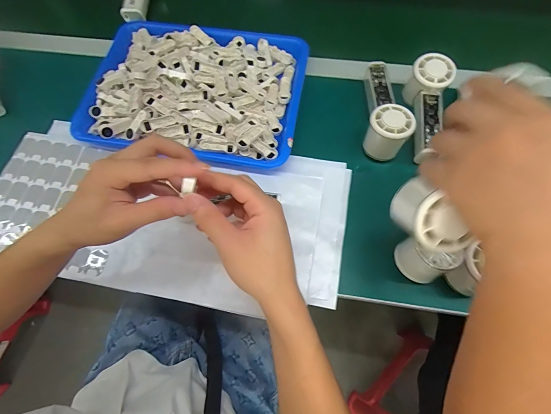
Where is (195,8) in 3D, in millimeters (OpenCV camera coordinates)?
(-180, -450, 641)

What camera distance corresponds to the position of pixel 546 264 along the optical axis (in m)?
0.162

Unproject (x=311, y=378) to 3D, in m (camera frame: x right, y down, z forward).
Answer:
(0.031, 0.150, 0.248)

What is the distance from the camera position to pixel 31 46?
0.526m

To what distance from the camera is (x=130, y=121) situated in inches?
16.44

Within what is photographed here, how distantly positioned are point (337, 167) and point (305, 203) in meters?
0.075

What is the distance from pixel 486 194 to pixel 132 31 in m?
0.597

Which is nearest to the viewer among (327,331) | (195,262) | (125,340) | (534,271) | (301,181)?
(534,271)

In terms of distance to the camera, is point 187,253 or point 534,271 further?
point 187,253

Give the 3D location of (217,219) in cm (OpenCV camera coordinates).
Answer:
(-4.8, 1.0, 23.7)

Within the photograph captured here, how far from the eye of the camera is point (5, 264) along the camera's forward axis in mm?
259

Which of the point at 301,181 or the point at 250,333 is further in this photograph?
the point at 250,333

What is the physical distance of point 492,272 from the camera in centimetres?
18.6

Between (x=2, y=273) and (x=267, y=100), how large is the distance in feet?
1.250

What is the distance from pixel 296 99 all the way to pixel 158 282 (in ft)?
1.079

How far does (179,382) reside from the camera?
0.429m

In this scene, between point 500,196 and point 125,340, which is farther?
point 125,340

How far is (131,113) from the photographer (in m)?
0.417

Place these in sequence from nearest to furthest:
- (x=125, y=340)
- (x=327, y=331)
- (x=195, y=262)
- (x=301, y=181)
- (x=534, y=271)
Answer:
1. (x=534, y=271)
2. (x=195, y=262)
3. (x=301, y=181)
4. (x=125, y=340)
5. (x=327, y=331)

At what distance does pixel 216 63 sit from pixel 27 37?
396mm

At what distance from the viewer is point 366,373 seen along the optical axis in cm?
95.7

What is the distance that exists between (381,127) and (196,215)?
27.0 cm

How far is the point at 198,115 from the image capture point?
1.382ft
